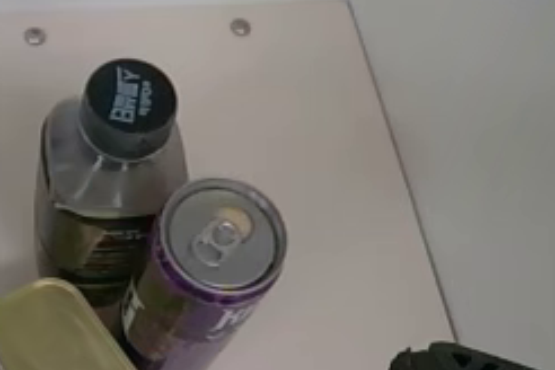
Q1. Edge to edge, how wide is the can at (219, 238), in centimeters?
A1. 5.2 cm

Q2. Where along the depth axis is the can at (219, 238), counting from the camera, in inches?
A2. 14.5 in

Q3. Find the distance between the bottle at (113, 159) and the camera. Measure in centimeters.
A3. 37.9 cm

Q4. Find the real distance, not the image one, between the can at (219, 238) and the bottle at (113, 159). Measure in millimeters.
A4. 57 mm

